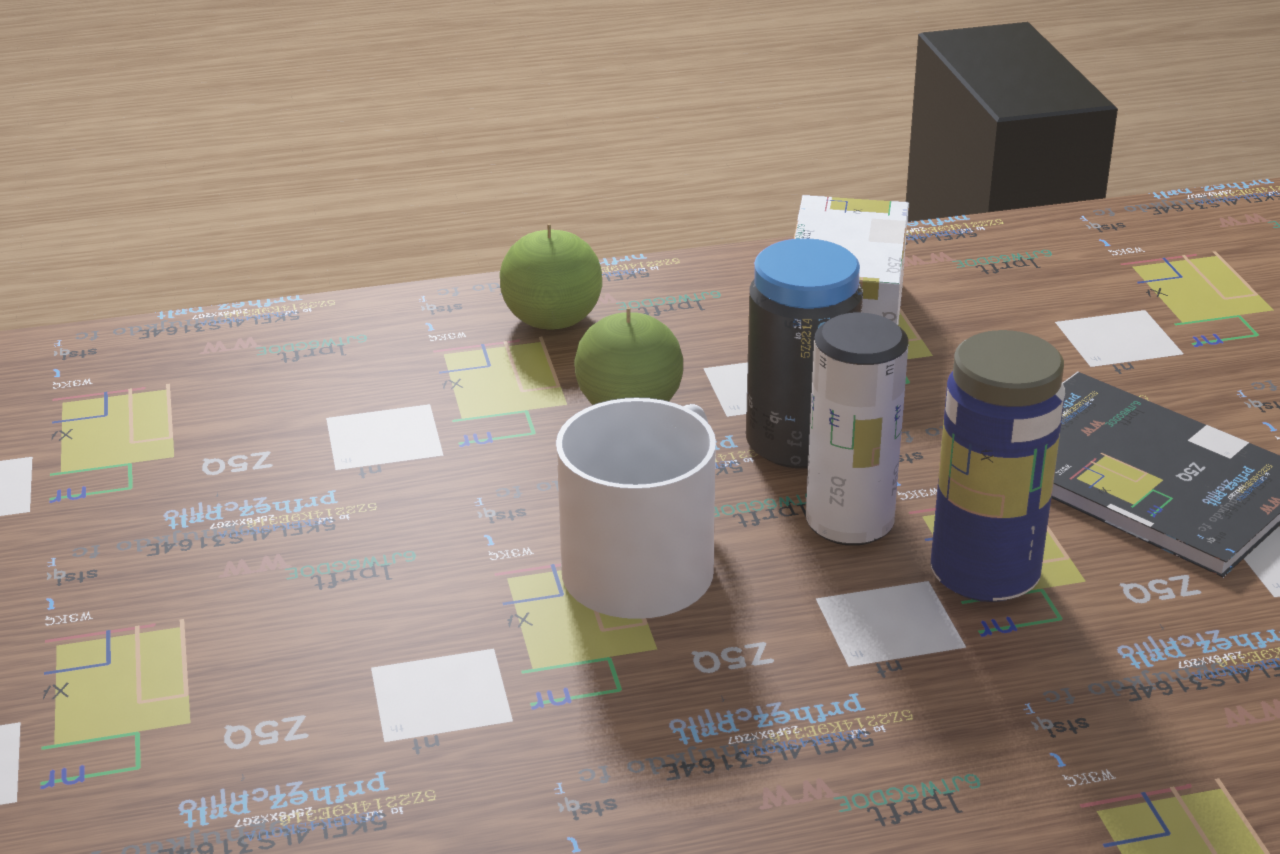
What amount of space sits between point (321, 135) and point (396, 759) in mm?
2452

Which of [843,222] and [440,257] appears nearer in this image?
[843,222]

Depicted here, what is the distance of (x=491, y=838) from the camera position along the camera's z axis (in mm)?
969

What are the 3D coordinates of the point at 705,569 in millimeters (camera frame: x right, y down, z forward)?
(37, 81, 1119)

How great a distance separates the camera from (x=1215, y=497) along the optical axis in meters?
1.18

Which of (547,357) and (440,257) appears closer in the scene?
(547,357)

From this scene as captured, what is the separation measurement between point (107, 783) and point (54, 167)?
2.43m

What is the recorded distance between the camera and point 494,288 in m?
1.42

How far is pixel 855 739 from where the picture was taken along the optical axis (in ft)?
3.37

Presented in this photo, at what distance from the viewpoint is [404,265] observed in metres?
2.96

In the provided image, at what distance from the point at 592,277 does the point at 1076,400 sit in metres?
0.34

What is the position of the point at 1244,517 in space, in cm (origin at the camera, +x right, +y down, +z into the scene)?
(35.9, 5.4, 116.4)

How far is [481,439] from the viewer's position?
1.26 meters

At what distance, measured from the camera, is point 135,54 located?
363.3 cm

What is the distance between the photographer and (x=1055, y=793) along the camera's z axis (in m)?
0.99

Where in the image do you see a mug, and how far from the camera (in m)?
(637,526), 1.073 m

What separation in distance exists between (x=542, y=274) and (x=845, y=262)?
0.24 metres

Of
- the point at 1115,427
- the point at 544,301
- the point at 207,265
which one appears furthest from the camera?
the point at 207,265
